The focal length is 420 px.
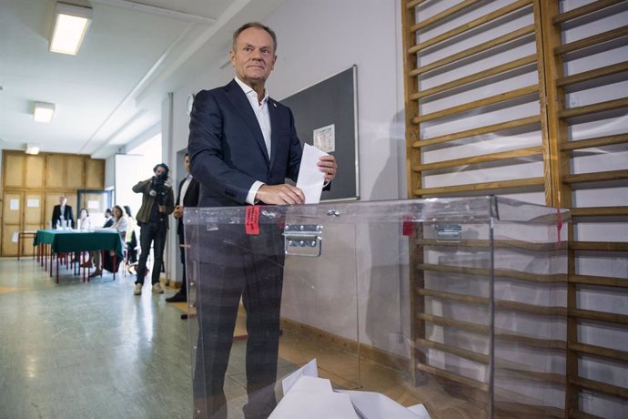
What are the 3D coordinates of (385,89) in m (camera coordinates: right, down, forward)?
(0.40, -0.66, 2.34)

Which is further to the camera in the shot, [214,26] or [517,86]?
[214,26]

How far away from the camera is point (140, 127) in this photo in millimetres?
7914

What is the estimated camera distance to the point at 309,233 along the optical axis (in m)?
0.80

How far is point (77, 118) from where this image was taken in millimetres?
7426

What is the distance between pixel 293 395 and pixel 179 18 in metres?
3.78

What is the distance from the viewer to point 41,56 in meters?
4.53

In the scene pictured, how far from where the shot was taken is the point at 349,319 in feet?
2.87

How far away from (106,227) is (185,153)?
3447 millimetres

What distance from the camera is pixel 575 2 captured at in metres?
1.52

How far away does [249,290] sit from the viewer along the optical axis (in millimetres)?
897

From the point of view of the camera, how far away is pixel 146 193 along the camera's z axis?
460cm

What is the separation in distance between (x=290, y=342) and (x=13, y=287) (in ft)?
18.9

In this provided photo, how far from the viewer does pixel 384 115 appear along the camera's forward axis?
92.0 inches

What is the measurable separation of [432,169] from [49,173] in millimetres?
11822

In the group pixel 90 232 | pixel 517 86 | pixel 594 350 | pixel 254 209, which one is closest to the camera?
pixel 254 209

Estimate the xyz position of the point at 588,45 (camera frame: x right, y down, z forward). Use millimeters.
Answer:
(934, -556, 1437)

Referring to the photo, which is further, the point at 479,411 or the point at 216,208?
the point at 216,208

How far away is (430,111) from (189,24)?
2739 millimetres

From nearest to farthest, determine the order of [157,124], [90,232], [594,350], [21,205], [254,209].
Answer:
1. [254,209]
2. [594,350]
3. [90,232]
4. [157,124]
5. [21,205]

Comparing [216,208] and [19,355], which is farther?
[19,355]

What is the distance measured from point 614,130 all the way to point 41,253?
9.65 metres

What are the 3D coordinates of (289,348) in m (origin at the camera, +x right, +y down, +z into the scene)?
(-0.05, 0.29, 0.88)
